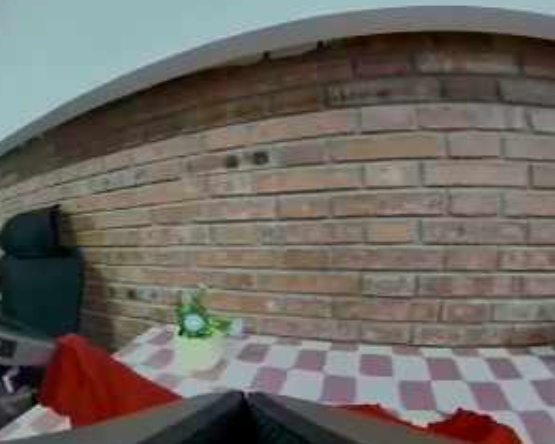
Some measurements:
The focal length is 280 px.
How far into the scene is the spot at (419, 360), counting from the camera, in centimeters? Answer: 53.5 cm
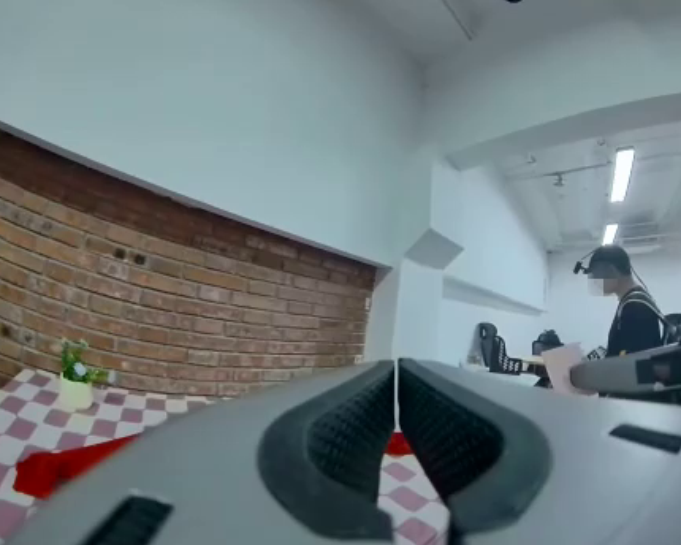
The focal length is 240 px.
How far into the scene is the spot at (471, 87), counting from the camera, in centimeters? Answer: 111.2 cm
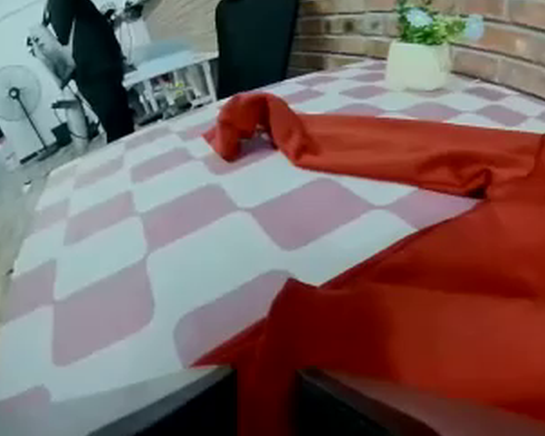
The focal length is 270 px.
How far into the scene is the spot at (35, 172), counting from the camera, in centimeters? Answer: 284.1 cm
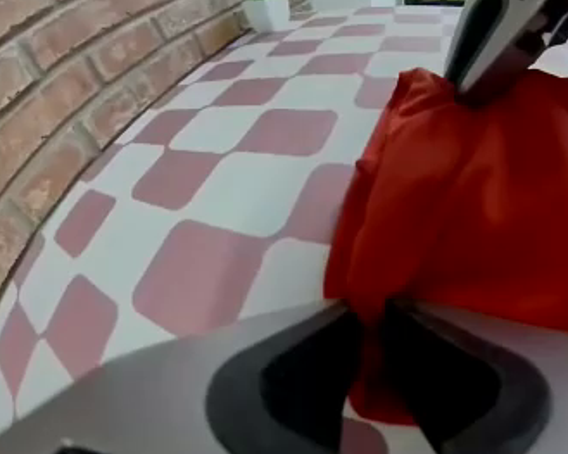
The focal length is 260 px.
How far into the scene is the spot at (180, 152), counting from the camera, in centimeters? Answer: 26.0 cm
